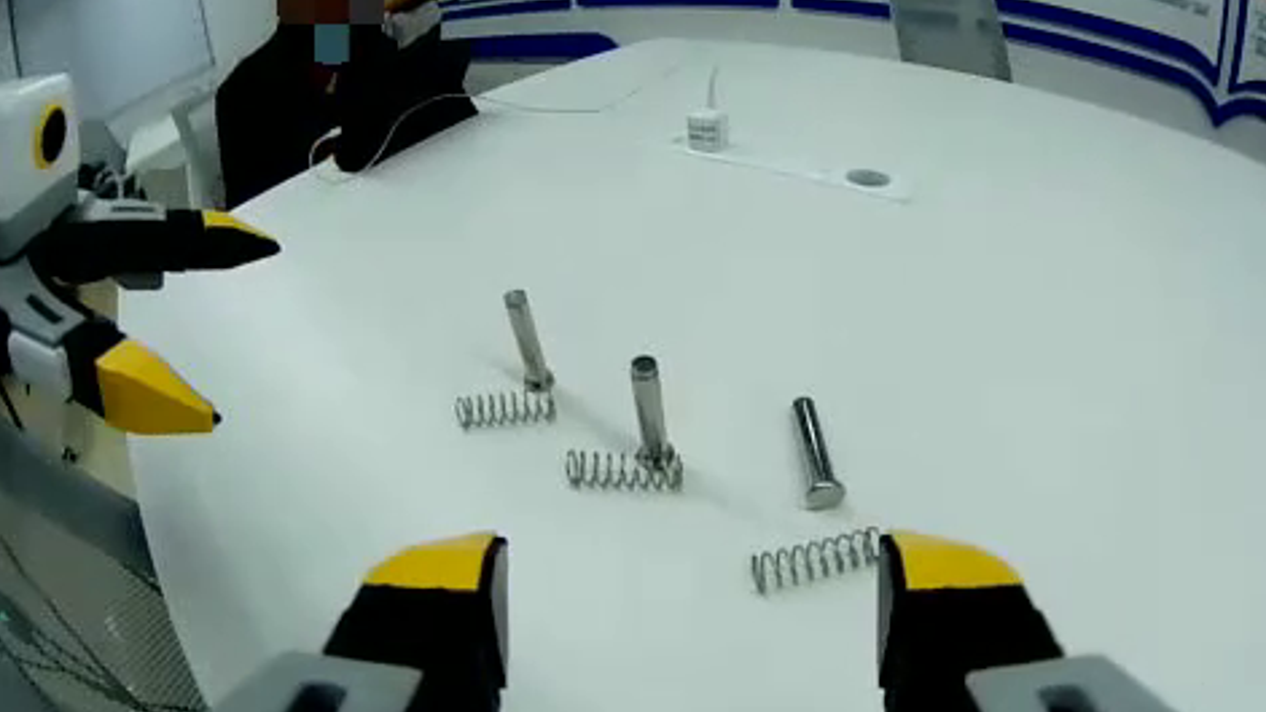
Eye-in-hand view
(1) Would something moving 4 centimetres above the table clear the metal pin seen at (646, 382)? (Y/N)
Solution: N
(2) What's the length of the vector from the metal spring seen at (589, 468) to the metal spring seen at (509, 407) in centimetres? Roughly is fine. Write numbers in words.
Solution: seven centimetres
